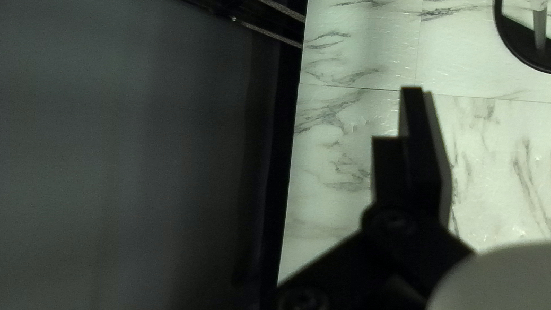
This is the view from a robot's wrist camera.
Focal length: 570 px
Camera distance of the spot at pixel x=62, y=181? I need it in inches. About 23.4in.
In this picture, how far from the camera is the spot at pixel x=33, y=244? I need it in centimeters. About 57.5cm from the camera.
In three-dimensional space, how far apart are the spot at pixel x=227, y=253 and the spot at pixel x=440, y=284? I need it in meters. roughly 0.798m
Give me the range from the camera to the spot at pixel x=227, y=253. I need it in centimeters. About 87.0cm from the camera.
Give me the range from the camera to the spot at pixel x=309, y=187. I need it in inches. Close to 30.1in.
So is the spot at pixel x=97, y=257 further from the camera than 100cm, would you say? No.
